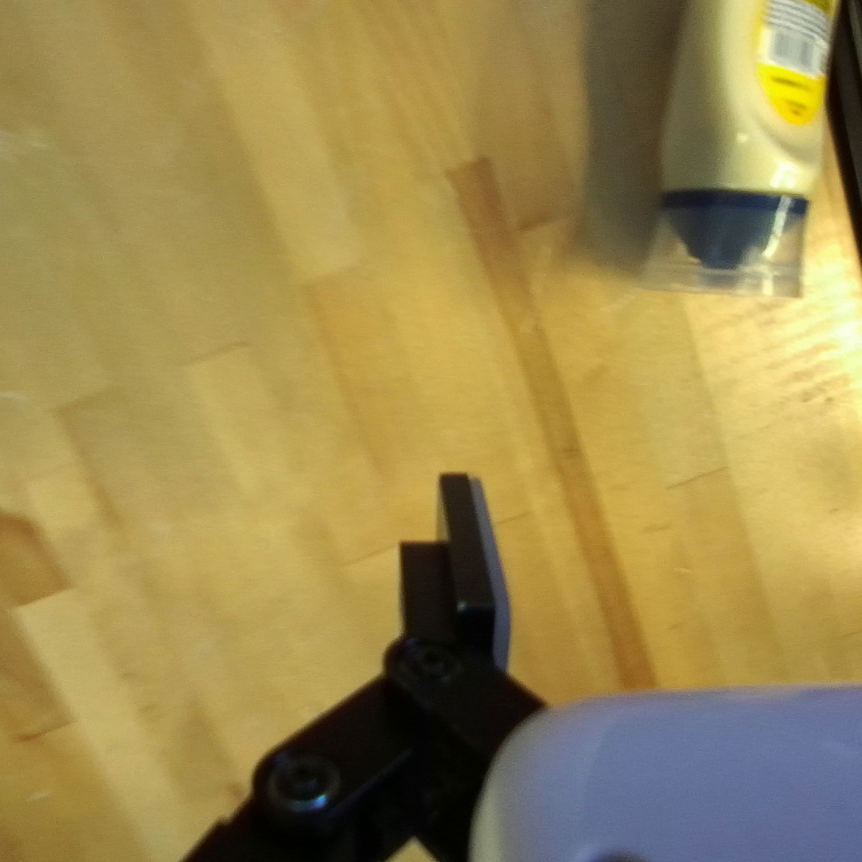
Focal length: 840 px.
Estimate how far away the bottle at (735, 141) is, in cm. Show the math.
True span ≈ 5.3 cm
Edge pixels: (664, 132), (822, 154)
Span in the image = sqrt((822 - 664)^2 + (154 - 132)^2) = 160 px
Distance from the camera = focal length * true span / span in the image = 840 * 5.3 / 160 = 27.8 cm
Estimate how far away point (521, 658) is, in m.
0.381
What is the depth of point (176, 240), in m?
0.327
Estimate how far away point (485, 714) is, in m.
0.097
